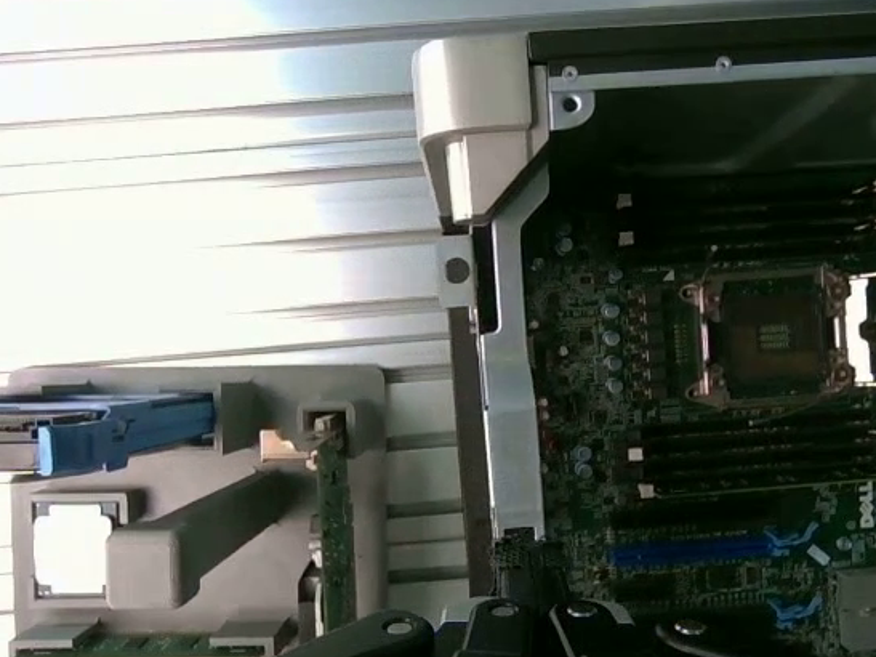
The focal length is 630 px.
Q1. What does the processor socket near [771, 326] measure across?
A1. About 3.3 inches.

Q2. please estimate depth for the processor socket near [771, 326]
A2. About 13.8 inches.

